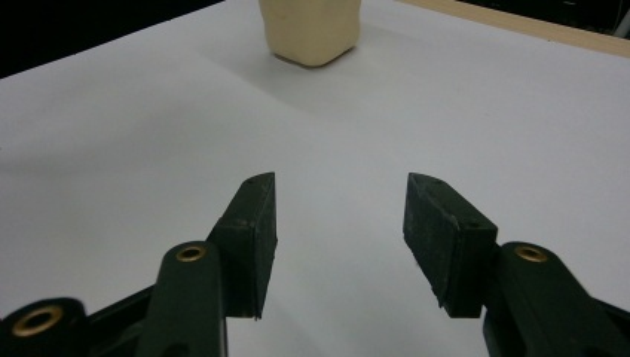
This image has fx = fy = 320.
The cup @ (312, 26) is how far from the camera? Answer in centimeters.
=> 29.0cm
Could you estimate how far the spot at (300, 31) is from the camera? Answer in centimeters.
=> 29.8cm
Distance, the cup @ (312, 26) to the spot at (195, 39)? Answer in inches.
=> 7.3in
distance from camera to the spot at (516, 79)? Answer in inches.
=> 11.6in
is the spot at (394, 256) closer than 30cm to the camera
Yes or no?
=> Yes
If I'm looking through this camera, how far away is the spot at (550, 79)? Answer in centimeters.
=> 29.0cm
